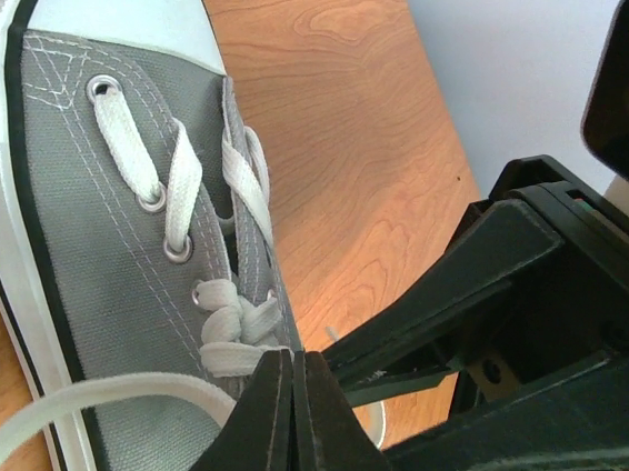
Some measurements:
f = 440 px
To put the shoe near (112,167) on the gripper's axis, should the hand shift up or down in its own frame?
Move up.
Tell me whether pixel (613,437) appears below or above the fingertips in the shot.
Pixel (613,437) appears below the fingertips in the shot.
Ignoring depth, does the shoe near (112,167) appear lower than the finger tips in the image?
No.
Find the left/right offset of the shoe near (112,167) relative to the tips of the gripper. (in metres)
From here, 0.052 metres left.
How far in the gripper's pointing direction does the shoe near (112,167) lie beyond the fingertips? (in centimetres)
Estimated 4.7 centimetres.
